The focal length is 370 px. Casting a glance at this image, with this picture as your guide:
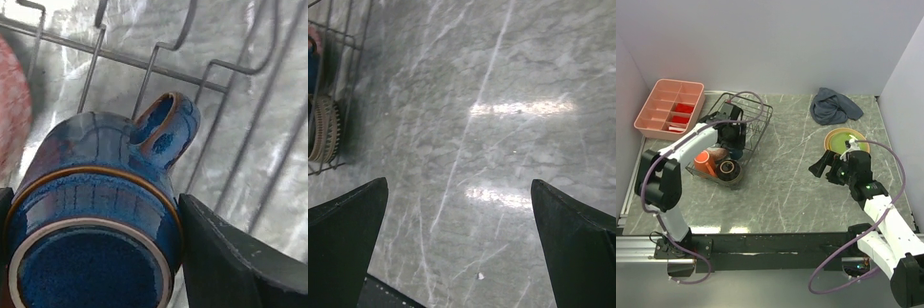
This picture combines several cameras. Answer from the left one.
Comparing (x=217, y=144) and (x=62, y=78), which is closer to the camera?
(x=62, y=78)

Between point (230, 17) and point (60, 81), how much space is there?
10.5cm

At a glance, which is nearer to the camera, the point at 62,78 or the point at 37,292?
the point at 37,292

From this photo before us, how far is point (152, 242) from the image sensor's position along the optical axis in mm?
107

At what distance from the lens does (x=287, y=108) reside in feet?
0.803

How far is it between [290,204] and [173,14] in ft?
0.498

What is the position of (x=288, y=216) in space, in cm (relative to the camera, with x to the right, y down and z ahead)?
(9.4, 4.4, 27.3)

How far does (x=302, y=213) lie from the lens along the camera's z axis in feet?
0.899

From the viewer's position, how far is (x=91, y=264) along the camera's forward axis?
108 millimetres

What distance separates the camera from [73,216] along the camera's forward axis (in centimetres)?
10.3

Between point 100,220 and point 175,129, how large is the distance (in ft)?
0.163

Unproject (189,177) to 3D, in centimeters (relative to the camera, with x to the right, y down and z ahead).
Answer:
(2.3, 1.6, 25.1)

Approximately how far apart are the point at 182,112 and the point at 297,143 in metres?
0.140

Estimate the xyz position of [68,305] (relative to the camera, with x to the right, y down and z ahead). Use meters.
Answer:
(-0.027, 0.047, 0.113)

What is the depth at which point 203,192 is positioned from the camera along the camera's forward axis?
0.256 metres

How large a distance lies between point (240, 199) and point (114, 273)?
16.8cm

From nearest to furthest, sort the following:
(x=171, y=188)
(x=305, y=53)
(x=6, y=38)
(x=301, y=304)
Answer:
(x=301, y=304) → (x=171, y=188) → (x=6, y=38) → (x=305, y=53)

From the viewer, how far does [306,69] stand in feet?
0.780

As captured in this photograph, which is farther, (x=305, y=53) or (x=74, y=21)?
(x=305, y=53)

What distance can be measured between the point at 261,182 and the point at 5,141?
170mm

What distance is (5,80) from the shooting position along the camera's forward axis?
0.170m

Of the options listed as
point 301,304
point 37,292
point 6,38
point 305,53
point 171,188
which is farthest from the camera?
point 305,53

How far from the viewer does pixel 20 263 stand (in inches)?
4.16
